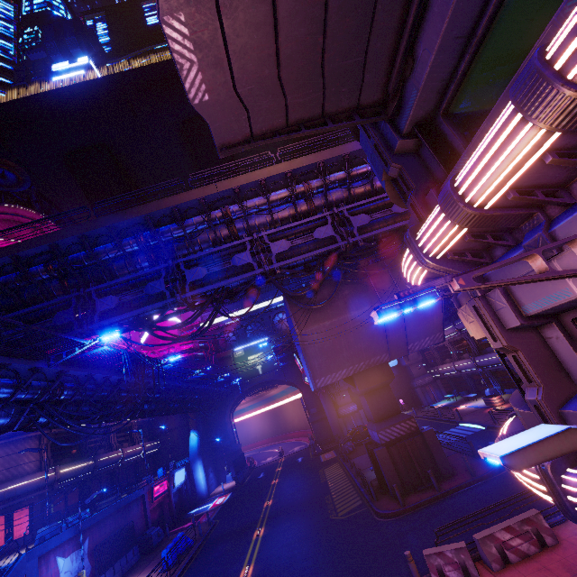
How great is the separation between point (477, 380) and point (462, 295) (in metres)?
38.5

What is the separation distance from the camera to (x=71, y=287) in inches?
650

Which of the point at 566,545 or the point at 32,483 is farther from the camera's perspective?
the point at 32,483

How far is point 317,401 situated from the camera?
153 ft

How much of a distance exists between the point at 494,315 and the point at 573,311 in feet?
3.63

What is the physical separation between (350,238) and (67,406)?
60.5ft

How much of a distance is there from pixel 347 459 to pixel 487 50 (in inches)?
1271

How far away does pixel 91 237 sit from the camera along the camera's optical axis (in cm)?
1569

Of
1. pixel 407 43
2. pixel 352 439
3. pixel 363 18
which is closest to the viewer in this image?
pixel 363 18

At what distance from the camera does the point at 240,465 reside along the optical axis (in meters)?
41.4

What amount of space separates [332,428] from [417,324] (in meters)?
29.2

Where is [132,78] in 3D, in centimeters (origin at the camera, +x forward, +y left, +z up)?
(5931, 3197, 4309)

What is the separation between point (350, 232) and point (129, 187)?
2621 inches

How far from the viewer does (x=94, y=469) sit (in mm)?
29625

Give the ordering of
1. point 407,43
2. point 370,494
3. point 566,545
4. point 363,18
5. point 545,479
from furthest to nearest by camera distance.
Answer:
1. point 370,494
2. point 566,545
3. point 407,43
4. point 363,18
5. point 545,479

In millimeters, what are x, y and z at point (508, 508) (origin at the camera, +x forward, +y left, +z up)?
(12789, -9772, -9772)

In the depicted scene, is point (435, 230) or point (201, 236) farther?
point (201, 236)

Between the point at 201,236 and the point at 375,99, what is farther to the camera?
the point at 201,236

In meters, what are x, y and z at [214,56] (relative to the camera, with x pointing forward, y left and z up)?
(4.86, 1.25, 3.91)

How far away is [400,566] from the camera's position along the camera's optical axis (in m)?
11.7

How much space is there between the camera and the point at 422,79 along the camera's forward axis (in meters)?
5.66

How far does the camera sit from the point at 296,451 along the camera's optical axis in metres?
47.7

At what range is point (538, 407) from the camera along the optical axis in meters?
5.21
